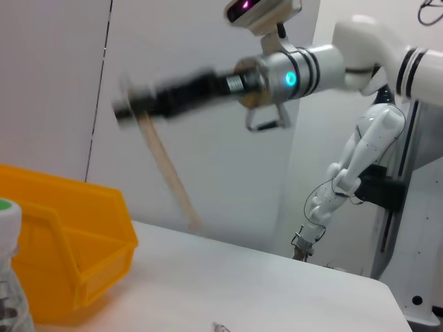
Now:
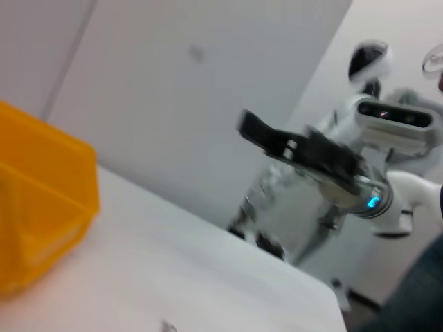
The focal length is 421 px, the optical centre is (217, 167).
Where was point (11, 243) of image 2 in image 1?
[66, 268]
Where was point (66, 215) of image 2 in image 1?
[110, 250]
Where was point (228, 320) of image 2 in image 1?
[275, 315]
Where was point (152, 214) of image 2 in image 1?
[193, 251]
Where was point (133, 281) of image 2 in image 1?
[182, 298]
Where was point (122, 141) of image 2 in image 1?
[157, 201]
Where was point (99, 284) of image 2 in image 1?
[151, 304]
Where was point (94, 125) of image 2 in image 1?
[130, 194]
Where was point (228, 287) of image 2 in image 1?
[272, 292]
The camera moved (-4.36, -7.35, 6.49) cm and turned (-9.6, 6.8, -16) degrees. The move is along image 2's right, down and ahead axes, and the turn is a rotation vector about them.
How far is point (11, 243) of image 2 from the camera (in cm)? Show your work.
Same point in image 1: (66, 268)
Lens distortion: small
Without the rotation = (66, 268) rotated by (9.6, -6.8, 16) degrees = (-3, 146)
Disparity in y = 146 - 243 = -97 px
Pixels from centre = 146 - 167 = -21 px
Depth = (focal length · move down - pixels from centre · move ahead) / disparity = (421 · (-7.35) - (-21) · 6.49) / (-97) = (-3094.35 - (-136.29)) / (-97) = -2958.06 / (-97) = 30.5 cm
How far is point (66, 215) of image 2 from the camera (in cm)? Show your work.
Same point in image 1: (110, 250)
Lens distortion: small
Without the rotation = (110, 250) rotated by (9.6, -6.8, 16) degrees = (48, 141)
Disparity in y = 141 - 215 = -74 px
Pixels from centre = 141 - 167 = -26 px
Depth = (focal length · move down - pixels from centre · move ahead) / disparity = (421 · (-7.35) - (-26) · 6.49) / (-74) = (-3094.35 - (-168.74)) / (-74) = -2925.61 / (-74) = 39.5 cm
